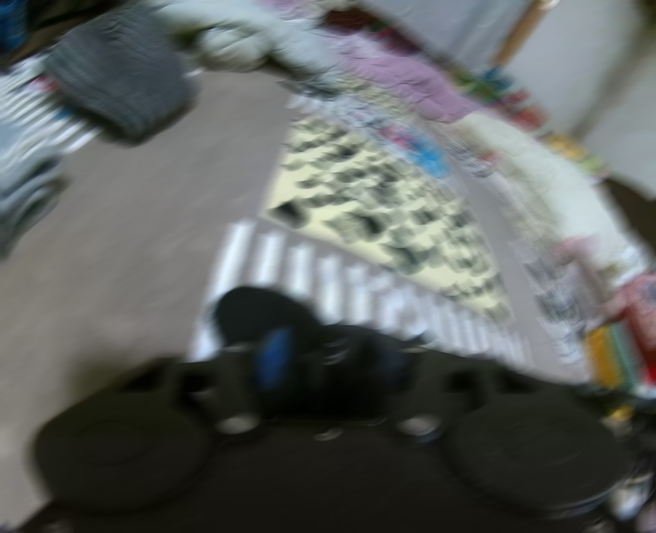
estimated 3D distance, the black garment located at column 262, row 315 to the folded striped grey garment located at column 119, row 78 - 26.1 centimetres
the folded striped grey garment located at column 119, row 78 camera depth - 19.6 centimetres
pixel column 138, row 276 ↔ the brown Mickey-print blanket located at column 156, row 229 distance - 4.0 centimetres
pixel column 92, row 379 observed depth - 10.5 centimetres
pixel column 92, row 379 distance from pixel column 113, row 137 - 21.1 centimetres
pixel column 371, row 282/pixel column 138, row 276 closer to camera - Pixel column 138, row 276
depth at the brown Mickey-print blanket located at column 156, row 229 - 17.7 centimetres
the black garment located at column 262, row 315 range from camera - 17.8 centimetres
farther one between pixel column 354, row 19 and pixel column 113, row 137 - Pixel column 354, row 19
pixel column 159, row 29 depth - 25.4 centimetres
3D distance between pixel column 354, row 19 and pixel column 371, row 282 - 128.9 centimetres
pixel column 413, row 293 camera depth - 26.0 centimetres
